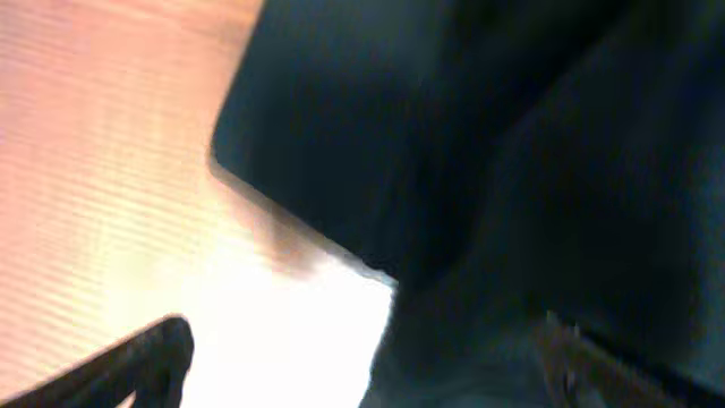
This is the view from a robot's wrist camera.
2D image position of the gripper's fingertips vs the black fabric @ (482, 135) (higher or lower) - lower
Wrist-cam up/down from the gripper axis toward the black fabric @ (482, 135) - up
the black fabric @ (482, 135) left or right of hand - right
